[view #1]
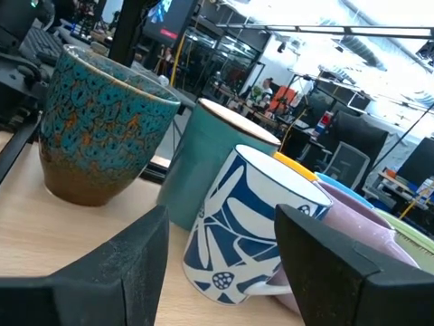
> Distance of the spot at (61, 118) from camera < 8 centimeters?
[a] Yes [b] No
b
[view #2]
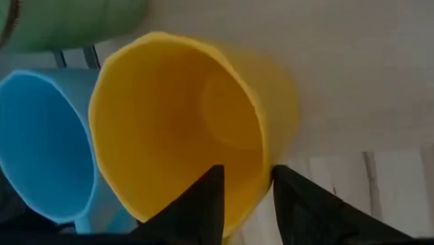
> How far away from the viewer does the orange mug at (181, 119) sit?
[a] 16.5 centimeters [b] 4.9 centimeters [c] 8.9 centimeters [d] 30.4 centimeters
a
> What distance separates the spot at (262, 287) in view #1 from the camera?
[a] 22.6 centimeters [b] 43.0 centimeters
a
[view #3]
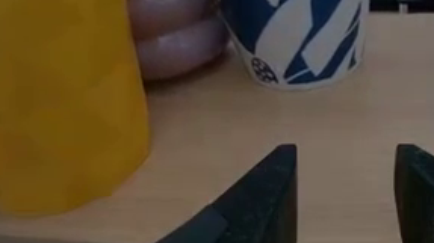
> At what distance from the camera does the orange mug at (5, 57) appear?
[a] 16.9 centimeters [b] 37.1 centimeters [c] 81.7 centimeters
a
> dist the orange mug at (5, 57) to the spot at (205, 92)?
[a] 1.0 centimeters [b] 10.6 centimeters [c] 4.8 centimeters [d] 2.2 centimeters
b
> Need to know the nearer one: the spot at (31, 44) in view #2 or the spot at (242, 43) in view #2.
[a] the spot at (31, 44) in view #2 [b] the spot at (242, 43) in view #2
a
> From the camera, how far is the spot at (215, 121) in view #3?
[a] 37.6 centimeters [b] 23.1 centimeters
b
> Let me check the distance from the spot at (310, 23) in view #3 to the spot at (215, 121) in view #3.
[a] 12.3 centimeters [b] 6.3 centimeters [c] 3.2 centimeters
b
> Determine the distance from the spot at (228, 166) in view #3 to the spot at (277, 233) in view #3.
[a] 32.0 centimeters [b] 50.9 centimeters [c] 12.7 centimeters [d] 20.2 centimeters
c
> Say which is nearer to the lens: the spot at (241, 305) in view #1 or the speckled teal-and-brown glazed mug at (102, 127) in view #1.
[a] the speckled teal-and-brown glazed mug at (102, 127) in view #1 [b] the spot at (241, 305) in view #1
a
